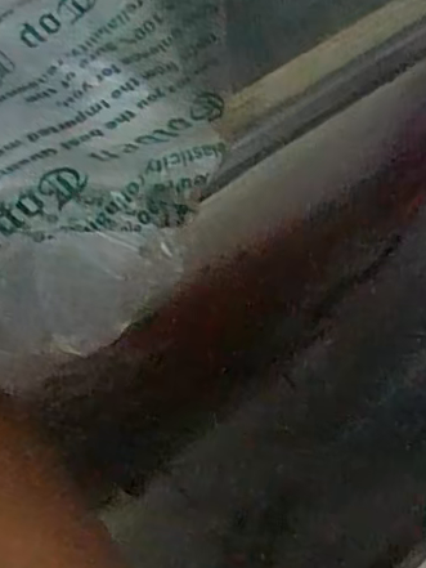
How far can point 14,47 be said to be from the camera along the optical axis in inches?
27.54

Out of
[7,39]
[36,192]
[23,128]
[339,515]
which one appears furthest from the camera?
[339,515]

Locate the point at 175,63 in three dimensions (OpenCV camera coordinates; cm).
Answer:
(-3.4, -20.0, 67.9)

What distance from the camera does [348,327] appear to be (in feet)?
2.619

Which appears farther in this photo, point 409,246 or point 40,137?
point 409,246

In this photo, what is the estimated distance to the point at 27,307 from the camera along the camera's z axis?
587 millimetres

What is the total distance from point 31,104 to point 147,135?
10.9 centimetres

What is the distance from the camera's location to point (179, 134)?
61.8 cm

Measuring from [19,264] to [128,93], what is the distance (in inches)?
7.24

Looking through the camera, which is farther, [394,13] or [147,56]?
[394,13]

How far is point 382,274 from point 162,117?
272mm

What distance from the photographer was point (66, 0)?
71.2 centimetres

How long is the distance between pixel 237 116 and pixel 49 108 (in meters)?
0.175

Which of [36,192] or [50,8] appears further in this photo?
[50,8]

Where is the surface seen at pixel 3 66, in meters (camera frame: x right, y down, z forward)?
(-0.194, -0.201, 0.690)

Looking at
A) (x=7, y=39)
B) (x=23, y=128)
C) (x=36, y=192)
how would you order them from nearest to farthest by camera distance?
(x=36, y=192), (x=23, y=128), (x=7, y=39)

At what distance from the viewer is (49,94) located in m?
0.655

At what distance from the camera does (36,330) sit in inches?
23.79

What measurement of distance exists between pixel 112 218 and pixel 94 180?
0.103 feet

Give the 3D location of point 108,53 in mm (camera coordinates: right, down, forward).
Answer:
(-94, -207, 671)

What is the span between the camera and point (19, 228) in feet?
1.837

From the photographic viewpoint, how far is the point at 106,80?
650 mm

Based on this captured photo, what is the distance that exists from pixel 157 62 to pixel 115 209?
0.600 feet
